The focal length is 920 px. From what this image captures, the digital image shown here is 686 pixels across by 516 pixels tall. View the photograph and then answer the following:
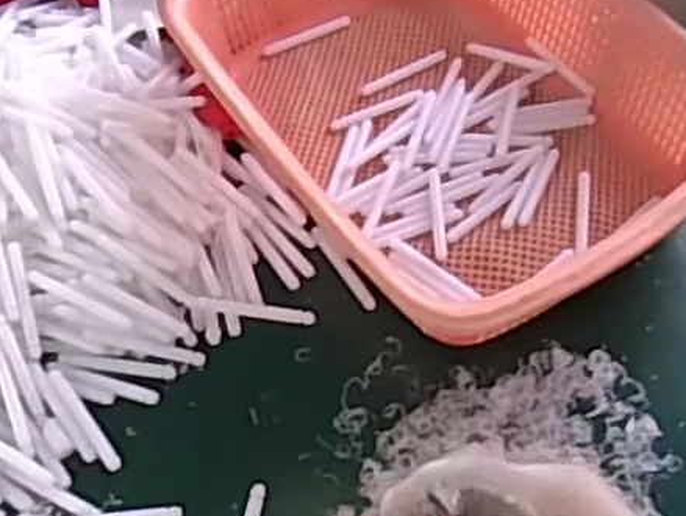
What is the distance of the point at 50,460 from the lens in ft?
1.451

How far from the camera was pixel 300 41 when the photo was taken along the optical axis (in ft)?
1.879

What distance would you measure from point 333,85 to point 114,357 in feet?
0.676

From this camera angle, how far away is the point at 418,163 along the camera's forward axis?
1.670 feet

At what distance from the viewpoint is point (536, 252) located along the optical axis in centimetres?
47.4

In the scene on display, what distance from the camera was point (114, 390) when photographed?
46.0cm

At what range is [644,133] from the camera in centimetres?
50.4

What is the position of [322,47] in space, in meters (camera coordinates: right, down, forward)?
(-0.013, -0.132, 0.570)

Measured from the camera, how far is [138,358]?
46.8 centimetres

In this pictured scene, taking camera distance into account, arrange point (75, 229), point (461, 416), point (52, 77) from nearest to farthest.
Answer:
point (461, 416), point (75, 229), point (52, 77)

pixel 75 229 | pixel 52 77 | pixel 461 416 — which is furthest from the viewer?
pixel 52 77

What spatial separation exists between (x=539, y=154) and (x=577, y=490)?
26.4cm

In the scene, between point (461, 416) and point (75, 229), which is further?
point (75, 229)

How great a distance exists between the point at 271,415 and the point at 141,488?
65mm

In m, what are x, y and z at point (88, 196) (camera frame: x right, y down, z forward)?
(-0.131, -0.033, 0.487)

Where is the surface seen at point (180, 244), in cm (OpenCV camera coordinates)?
(-8.2, -0.8, 48.0)

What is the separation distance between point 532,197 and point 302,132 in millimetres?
142

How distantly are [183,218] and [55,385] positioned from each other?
0.332 ft

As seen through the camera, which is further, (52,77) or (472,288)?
(52,77)

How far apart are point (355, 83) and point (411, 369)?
19.5 centimetres

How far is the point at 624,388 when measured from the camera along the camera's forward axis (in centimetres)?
43.2

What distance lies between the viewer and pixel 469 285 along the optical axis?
46.7 cm
